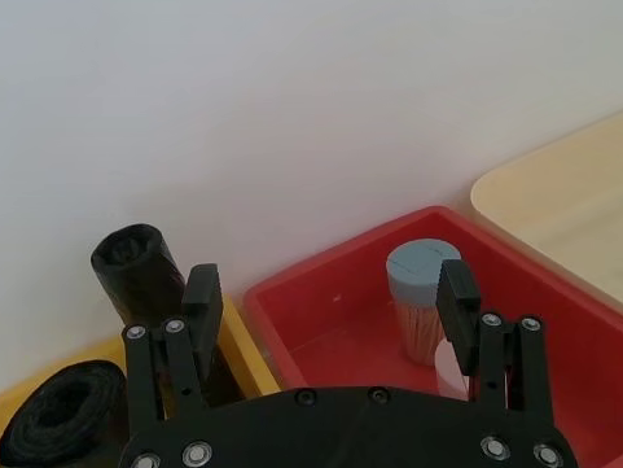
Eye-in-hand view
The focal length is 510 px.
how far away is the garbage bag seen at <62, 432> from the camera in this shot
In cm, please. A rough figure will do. 18 cm, roughly.
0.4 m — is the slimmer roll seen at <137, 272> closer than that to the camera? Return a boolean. true
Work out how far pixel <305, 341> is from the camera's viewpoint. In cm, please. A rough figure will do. Close to 42 cm.
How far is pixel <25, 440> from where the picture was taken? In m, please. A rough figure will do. It's 0.18 m away.
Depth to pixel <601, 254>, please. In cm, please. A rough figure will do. I'd say 46 cm.
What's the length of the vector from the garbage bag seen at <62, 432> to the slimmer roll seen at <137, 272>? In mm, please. Just about 108 mm.
